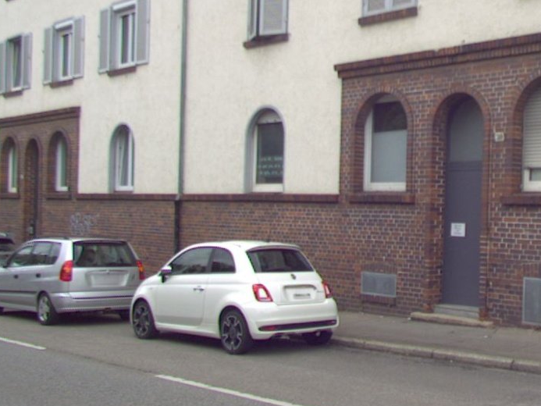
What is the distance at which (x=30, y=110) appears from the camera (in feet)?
84.8

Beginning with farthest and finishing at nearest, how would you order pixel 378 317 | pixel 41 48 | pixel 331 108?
pixel 41 48 → pixel 331 108 → pixel 378 317

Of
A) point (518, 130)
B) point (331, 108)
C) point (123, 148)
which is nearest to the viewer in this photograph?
point (518, 130)

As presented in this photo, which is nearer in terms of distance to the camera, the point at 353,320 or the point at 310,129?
the point at 353,320

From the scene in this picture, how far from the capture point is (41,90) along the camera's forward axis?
2526cm

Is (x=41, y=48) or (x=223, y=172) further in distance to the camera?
(x=41, y=48)

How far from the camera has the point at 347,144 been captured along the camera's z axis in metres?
14.4

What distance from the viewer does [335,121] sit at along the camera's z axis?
14813 mm

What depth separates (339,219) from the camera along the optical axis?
574 inches

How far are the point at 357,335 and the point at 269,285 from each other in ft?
6.26

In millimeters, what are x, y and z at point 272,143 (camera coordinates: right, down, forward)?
(91, -1212, 16682)

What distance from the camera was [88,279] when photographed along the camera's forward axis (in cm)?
1396

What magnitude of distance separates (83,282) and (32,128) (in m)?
12.4

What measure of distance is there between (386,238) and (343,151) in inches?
75.5

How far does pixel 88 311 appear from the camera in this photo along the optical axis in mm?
14222

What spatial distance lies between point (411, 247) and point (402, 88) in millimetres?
2675

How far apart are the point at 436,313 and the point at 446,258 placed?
929 mm

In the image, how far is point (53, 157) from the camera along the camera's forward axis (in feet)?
81.0

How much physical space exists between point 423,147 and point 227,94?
6012mm

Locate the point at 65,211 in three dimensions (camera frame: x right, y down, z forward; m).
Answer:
(-5.63, 0.26, 23.62)

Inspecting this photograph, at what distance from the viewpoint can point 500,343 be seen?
10.3m

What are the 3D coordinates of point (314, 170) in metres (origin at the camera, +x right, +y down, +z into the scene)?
(0.88, -0.61, 15.25)

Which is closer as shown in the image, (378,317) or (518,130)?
(518,130)
